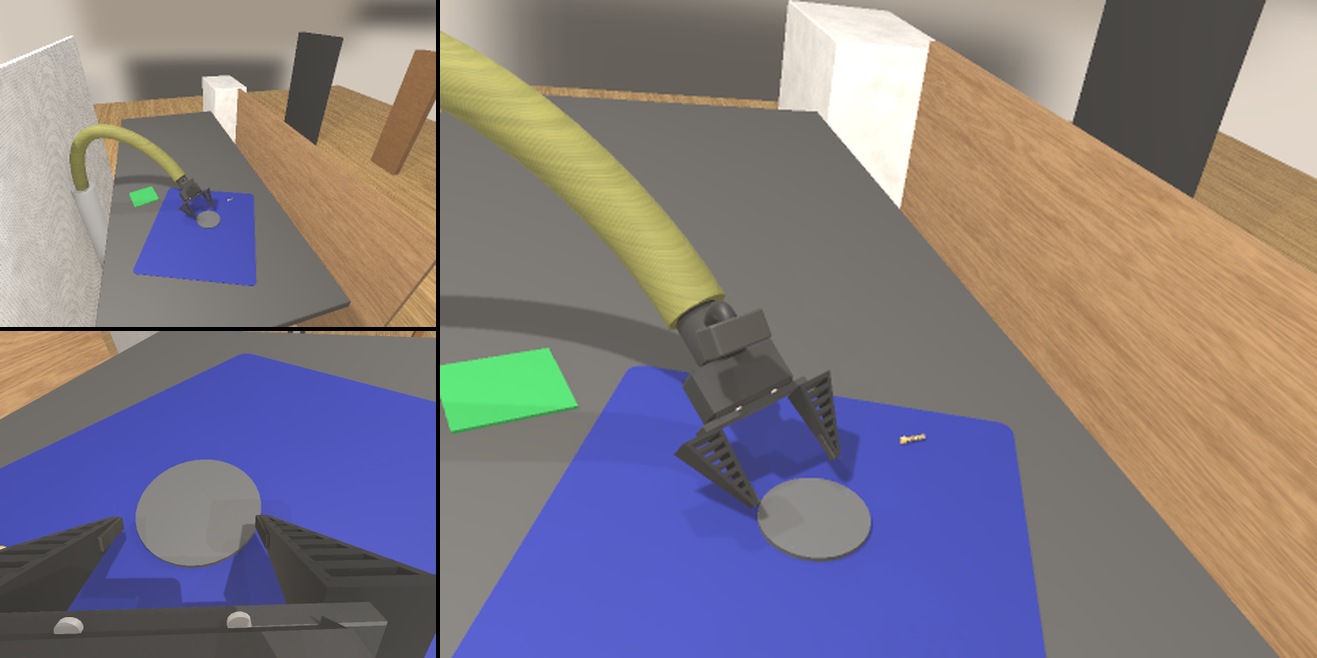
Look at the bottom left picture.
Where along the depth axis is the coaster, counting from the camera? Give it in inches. 5 inches
